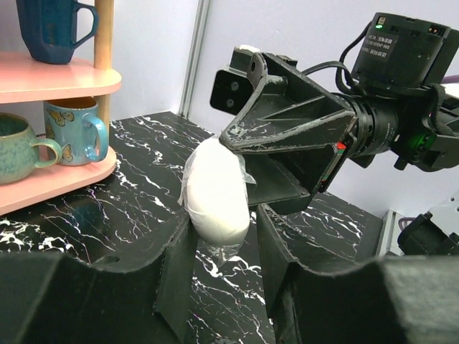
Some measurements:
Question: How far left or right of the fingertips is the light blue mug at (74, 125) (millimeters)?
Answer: Left: 266 millimetres

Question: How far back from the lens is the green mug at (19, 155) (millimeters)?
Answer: About 416 millimetres

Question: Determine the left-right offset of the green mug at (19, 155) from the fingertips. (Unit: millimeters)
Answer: Left: 317 millimetres

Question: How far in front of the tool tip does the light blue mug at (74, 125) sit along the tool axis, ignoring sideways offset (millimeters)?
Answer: About 287 millimetres

